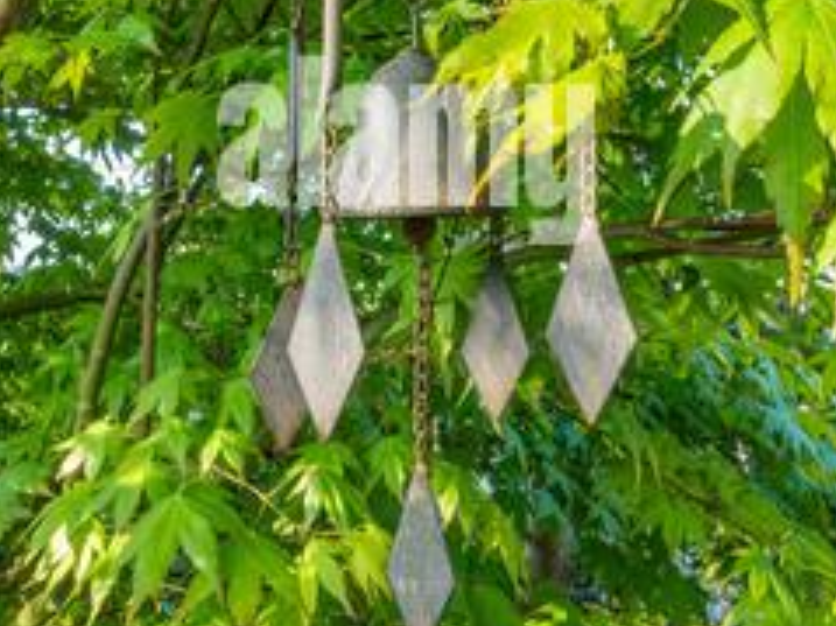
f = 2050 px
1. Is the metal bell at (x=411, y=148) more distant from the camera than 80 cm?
Yes.
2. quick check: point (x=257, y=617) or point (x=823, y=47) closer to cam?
Point (x=823, y=47).
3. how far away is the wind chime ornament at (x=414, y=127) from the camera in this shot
128 cm.
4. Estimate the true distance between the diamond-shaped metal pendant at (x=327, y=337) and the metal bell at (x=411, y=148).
13 cm.
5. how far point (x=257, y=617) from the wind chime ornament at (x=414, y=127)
63 cm.
